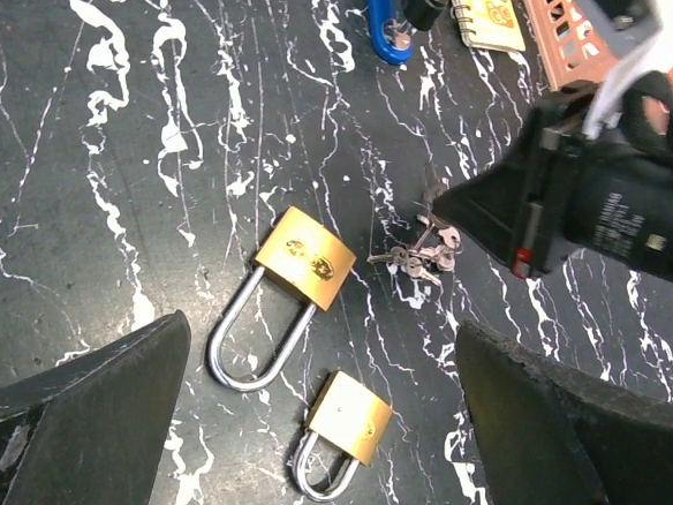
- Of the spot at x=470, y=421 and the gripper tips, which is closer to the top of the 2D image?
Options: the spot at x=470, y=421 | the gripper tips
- the gripper tips
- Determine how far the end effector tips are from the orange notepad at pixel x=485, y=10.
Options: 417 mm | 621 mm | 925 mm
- 417 mm
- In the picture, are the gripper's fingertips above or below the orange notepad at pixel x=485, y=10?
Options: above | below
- below
